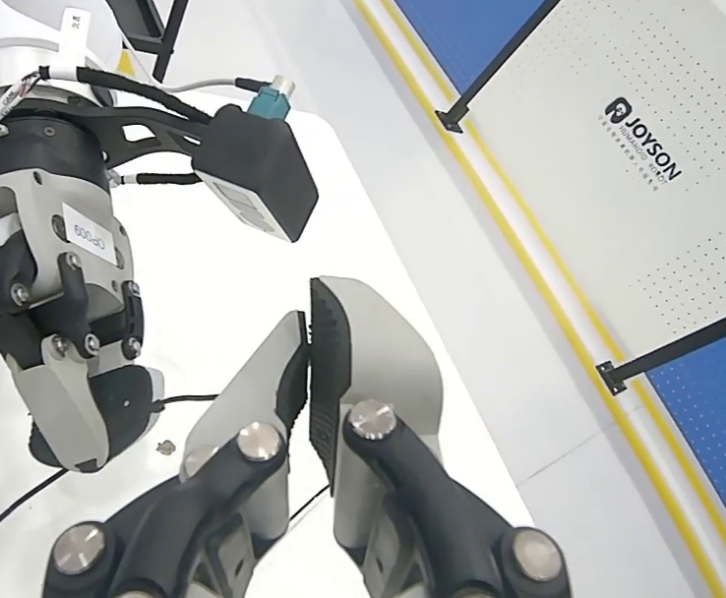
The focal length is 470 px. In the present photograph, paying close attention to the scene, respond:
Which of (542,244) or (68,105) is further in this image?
(542,244)

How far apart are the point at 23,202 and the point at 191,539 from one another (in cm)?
14.8

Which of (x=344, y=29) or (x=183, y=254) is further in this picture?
(x=344, y=29)

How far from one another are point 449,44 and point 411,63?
0.139 meters

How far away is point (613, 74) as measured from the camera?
1348mm

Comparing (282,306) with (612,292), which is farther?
(612,292)

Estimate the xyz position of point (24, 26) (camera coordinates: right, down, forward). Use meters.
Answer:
(-0.133, -0.108, 0.172)

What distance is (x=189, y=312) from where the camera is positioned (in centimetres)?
42.1

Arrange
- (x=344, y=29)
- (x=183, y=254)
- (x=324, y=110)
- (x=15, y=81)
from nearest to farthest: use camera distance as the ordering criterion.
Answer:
1. (x=15, y=81)
2. (x=183, y=254)
3. (x=324, y=110)
4. (x=344, y=29)

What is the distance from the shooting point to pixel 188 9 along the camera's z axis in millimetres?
1190

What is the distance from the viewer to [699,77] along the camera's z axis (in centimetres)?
123.3

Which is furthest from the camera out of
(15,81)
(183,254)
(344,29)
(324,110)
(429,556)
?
(344,29)

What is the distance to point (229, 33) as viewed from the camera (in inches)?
48.82

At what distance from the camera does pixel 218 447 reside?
0.274ft

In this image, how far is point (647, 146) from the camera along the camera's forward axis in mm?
1345

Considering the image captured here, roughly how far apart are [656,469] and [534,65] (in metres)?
1.276

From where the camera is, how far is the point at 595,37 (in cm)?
135.0

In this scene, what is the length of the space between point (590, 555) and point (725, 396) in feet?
2.044

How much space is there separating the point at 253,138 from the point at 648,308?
1572mm

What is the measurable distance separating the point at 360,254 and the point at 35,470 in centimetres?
36.3

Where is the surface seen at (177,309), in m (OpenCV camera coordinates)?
(-0.159, 0.008, 0.415)

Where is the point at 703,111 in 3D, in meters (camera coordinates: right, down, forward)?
(0.905, -0.495, 1.249)

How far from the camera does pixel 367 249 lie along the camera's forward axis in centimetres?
56.0
